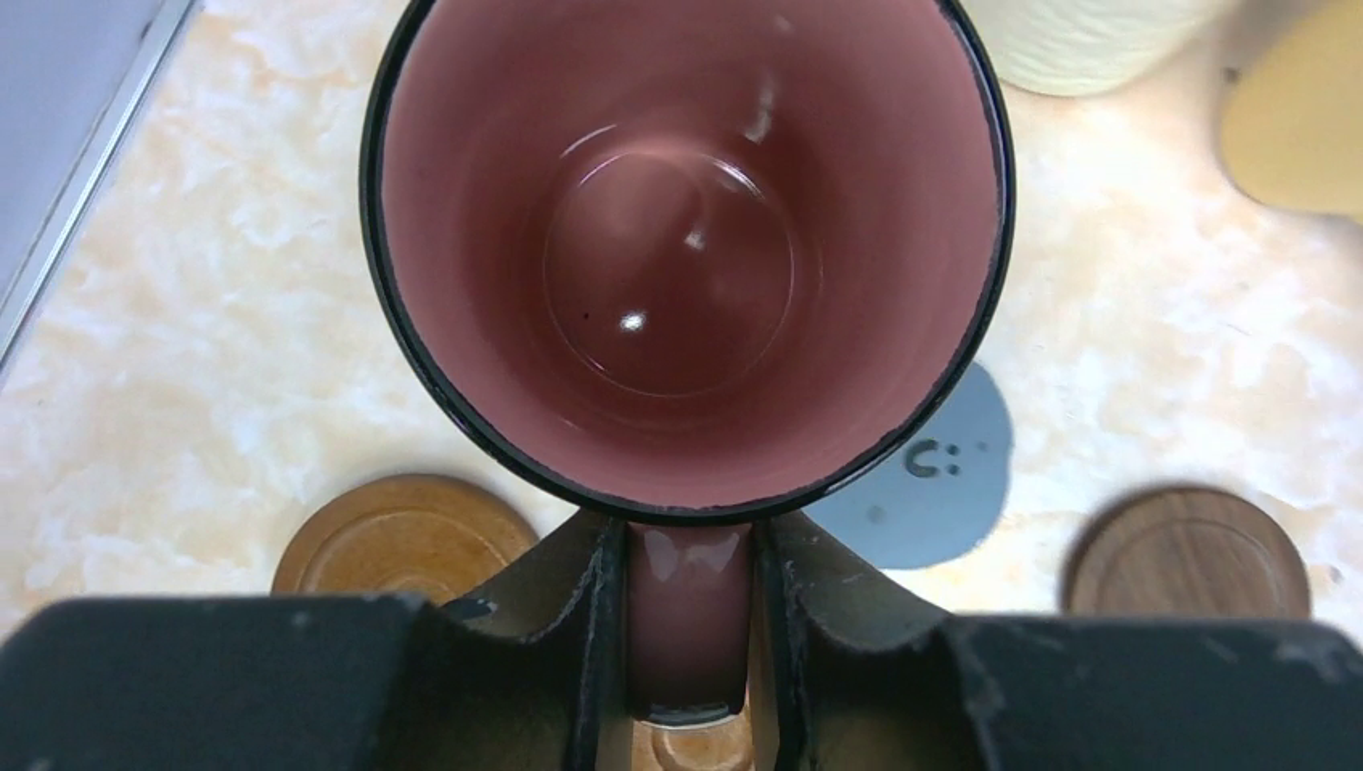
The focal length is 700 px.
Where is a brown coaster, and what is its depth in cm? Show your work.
Location: (1185, 554)
Endpoints: (1078, 550), (1298, 554)
Apparent size = sqrt((1298 - 1078)^2 + (554 - 550)^2) = 220 px
True size ≈ 8.1 cm
Depth = focal length * true size / apparent size = 700 * 8.1 / 220 = 25.8 cm
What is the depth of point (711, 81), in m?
0.124
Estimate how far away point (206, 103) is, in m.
0.264
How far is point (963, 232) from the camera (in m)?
0.098
